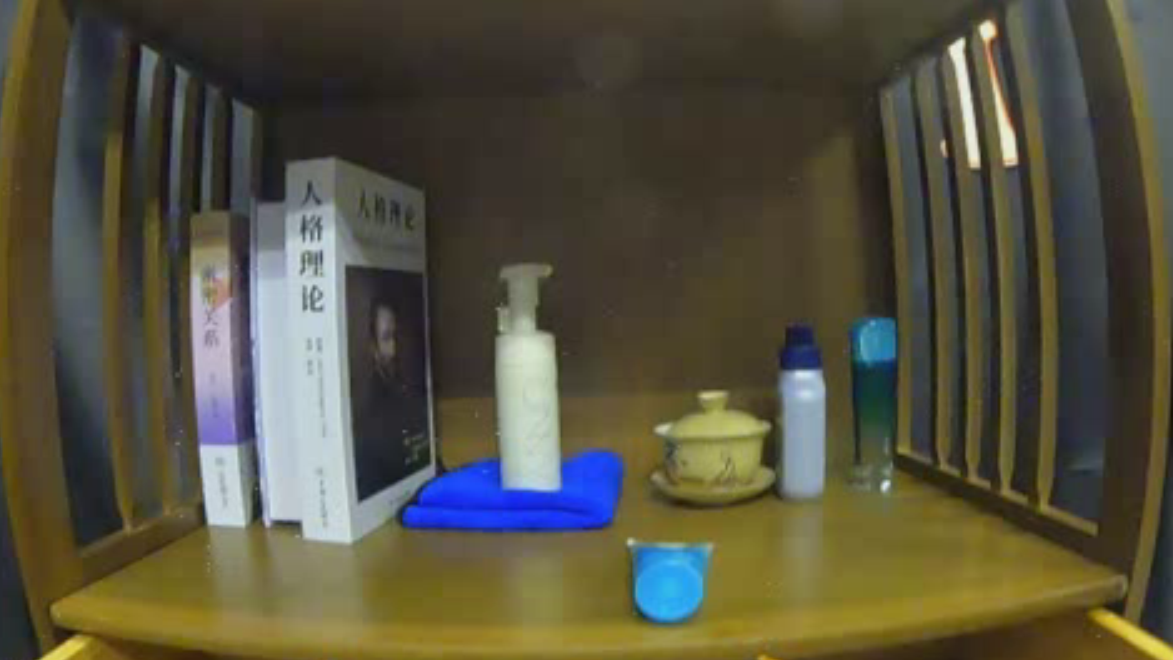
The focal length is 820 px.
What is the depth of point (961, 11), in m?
0.46
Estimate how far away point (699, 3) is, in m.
0.48
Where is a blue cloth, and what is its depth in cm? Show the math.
Position in the image: (461, 501)
Edges: (415, 501), (622, 488)
Apparent size = √((622 − 415)² + (501 − 488)²) = 207 px
Physical size ≈ 14.2 cm
Distance from the camera = focal length × physical size / apparent size = 820 × 14.2 / 207 = 56.3 cm
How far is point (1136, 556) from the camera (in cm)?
30.6
